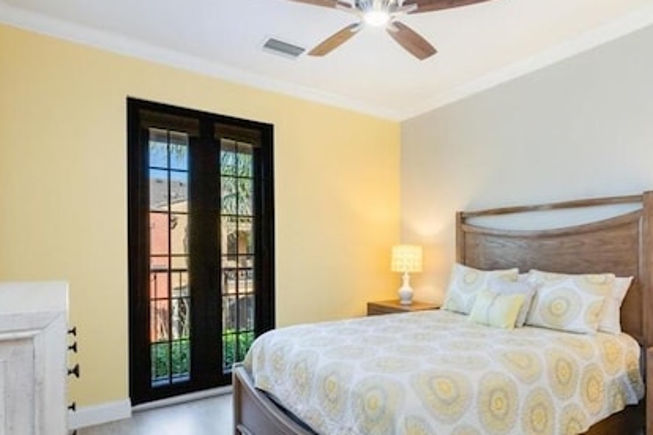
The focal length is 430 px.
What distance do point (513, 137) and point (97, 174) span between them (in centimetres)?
331

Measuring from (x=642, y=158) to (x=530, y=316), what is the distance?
4.28 feet

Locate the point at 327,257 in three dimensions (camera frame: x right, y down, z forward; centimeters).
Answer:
(3, 42, 433)

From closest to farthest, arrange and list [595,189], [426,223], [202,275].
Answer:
1. [595,189]
2. [202,275]
3. [426,223]

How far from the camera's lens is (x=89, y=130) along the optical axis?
11.2 ft

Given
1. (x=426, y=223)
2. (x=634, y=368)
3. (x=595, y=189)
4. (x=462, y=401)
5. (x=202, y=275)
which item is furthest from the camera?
(x=426, y=223)

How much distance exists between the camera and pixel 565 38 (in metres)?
3.12

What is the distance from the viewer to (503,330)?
2.54 meters

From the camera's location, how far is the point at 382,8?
2263 mm

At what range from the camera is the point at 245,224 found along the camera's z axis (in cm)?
404

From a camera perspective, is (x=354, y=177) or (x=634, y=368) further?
(x=354, y=177)

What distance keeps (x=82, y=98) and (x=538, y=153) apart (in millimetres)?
3485

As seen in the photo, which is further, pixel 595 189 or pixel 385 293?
pixel 385 293

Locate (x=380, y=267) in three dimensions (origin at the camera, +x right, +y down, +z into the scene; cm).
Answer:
(62, 56, 467)

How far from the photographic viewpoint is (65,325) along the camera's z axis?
2.92 ft

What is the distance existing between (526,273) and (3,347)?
10.7 ft

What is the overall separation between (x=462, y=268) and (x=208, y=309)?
2.20m

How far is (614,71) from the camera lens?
291 cm

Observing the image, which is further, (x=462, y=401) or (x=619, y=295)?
(x=619, y=295)

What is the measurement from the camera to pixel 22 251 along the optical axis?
313 centimetres

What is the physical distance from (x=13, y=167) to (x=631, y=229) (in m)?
4.15

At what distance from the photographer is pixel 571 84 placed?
10.4 feet

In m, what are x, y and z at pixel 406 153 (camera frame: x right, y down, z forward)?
(0.93, -0.71, 4.87)
